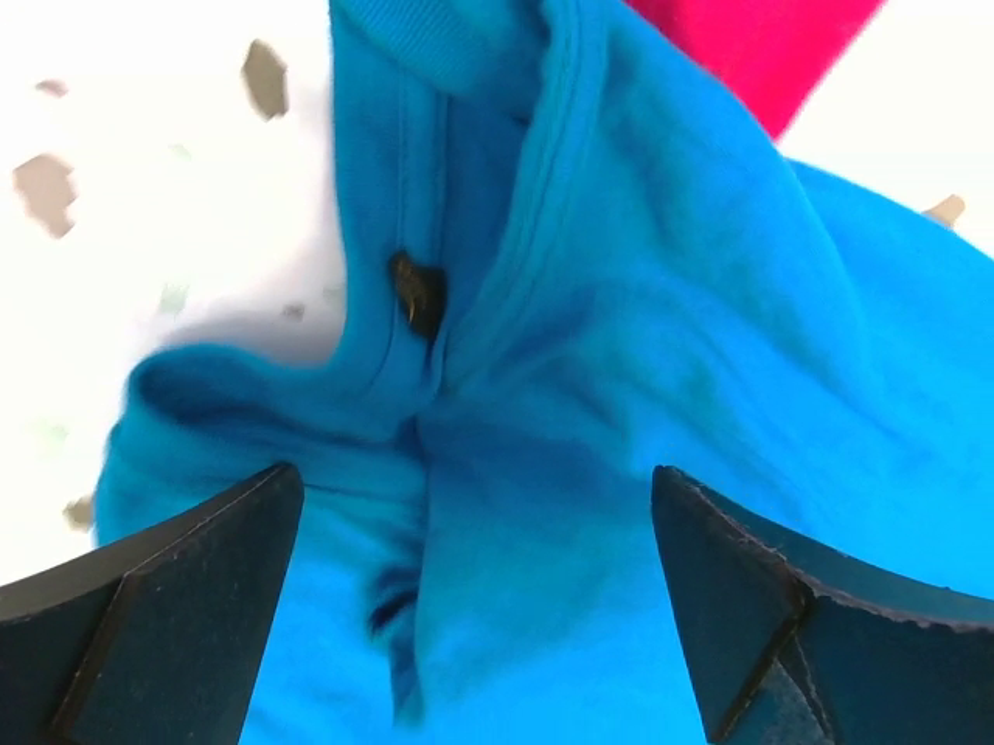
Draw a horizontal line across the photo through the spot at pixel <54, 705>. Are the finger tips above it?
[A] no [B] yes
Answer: B
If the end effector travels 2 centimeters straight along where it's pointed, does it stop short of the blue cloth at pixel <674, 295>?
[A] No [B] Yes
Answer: B
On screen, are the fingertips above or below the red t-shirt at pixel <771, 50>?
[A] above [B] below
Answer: B
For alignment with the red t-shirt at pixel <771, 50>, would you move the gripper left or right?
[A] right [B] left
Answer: A
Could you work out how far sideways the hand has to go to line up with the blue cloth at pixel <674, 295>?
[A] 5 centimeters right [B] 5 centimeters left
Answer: A
